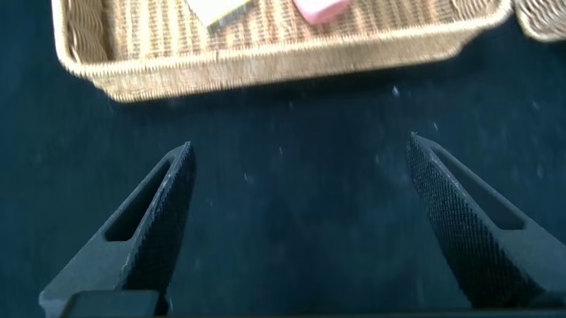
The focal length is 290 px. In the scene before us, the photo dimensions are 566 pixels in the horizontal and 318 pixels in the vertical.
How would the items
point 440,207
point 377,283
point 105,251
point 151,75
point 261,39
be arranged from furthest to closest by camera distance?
point 261,39 → point 377,283 → point 151,75 → point 440,207 → point 105,251

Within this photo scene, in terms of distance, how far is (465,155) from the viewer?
1.005 ft

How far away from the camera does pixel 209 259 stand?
0.919ft

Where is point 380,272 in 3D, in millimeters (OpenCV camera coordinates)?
(103, 115, 285)

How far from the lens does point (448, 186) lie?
9.1 cm

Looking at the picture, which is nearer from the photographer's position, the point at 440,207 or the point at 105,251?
the point at 105,251

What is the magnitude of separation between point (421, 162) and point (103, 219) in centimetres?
29.1

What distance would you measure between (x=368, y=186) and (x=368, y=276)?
90mm

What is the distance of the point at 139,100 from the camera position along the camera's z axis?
0.989ft

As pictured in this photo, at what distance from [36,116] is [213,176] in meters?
0.195

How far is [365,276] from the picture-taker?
0.284 m

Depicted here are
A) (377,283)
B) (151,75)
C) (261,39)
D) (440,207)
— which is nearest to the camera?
(440,207)

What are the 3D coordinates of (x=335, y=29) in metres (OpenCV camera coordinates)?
(0.064, -0.142, 0.314)

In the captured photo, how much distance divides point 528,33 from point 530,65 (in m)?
0.038

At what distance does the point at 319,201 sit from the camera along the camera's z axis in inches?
11.53

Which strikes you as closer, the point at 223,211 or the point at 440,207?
the point at 440,207

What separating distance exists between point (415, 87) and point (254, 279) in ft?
0.876

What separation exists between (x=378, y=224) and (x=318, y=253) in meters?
0.068

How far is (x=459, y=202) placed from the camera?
0.086 metres

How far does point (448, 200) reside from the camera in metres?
0.091

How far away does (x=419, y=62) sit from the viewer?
320 mm

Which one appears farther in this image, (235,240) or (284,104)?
(284,104)

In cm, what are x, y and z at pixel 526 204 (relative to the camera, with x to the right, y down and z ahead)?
(26.5, 5.0, 30.1)
